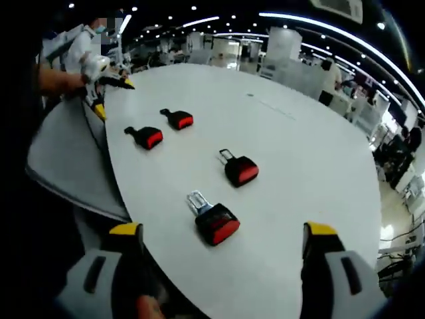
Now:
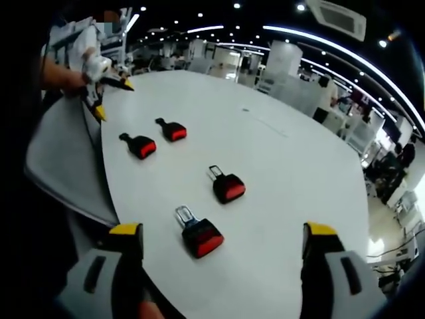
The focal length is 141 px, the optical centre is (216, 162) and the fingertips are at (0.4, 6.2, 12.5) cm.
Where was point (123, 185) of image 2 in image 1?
[131, 177]
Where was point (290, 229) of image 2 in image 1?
[304, 214]
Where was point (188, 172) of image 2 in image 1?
[197, 158]
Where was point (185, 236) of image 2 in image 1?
[199, 223]
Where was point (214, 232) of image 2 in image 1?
[230, 217]
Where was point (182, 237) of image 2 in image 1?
[196, 224]
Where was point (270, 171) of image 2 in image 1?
[281, 153]
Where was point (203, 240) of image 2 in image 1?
[218, 227]
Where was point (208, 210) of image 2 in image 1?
[221, 194]
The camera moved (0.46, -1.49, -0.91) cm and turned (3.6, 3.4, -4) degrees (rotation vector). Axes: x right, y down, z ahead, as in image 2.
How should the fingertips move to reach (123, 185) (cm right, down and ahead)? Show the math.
Same point in image 1: (131, 177)
Lens distortion: too large to triangulate
Depth ≈ 24.2 cm
Right of the camera ≈ -19.2 cm
Down from the camera ≈ 4.7 cm
Offset = (right, down, depth) − fingertips = (-19.2, 4.7, 24.2) − (0.4, 6.2, 12.5) = (-19.6, -1.5, 11.7) cm
Between the fingers? no
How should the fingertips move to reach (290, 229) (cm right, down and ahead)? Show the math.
Same point in image 1: (304, 214)
Lens distortion: too large to triangulate
Depth ≈ 22.7 cm
Right of the camera ≈ 14.5 cm
Down from the camera ≈ 13.1 cm
Offset = (right, down, depth) − fingertips = (14.5, 13.1, 22.7) − (0.4, 6.2, 12.5) = (14.1, 6.9, 10.2) cm
Between the fingers? no
